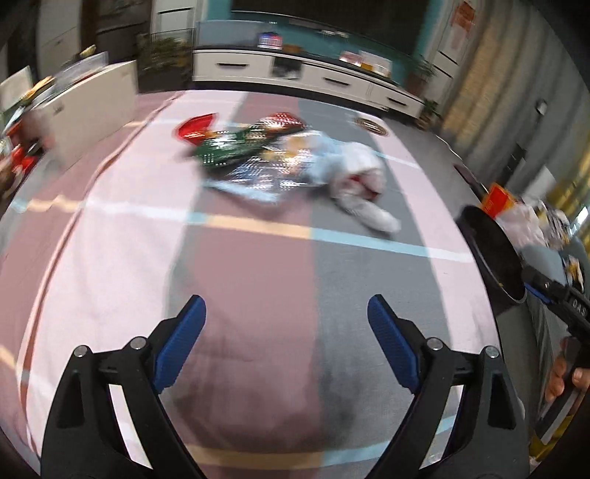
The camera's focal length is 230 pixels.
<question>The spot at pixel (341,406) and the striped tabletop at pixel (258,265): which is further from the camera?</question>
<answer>That's the striped tabletop at pixel (258,265).</answer>
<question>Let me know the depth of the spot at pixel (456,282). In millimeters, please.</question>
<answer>Around 224 millimeters.</answer>
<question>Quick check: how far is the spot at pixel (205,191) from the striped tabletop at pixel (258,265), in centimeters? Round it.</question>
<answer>Approximately 11 centimeters.</answer>
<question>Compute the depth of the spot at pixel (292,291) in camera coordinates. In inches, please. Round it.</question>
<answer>Its depth is about 7 inches.</answer>
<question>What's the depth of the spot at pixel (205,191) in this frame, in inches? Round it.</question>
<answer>About 9 inches.</answer>
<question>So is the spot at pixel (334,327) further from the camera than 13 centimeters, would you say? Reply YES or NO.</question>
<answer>YES.</answer>
